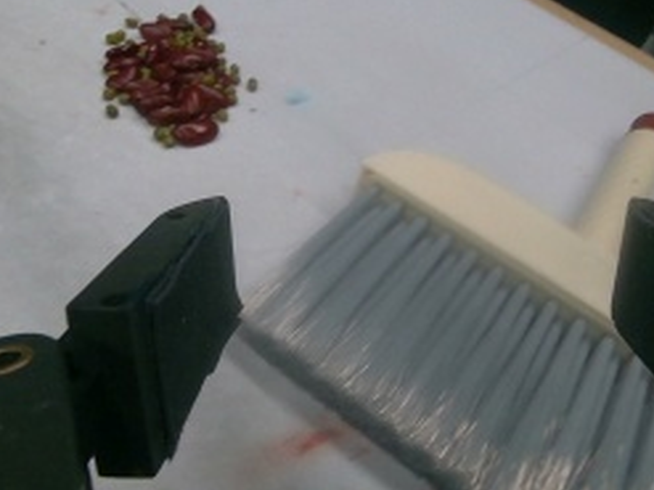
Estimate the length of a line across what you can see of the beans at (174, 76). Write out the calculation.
Actual span: about 5.1 cm
Edges: (104, 76), (239, 76)
Span in pixels = 239 - 104 = 135 px
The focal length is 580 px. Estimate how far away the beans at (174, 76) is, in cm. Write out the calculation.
Depth = focal length * actual span / span in pixels = 580 * 5.1 / 135 = 21.9 cm
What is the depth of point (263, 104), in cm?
23.5
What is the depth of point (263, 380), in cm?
14.9
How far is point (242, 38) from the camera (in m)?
0.268
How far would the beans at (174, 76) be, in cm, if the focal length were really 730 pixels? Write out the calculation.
Depth = focal length * actual span / span in pixels = 730 * 5.1 / 135 = 27.6 cm
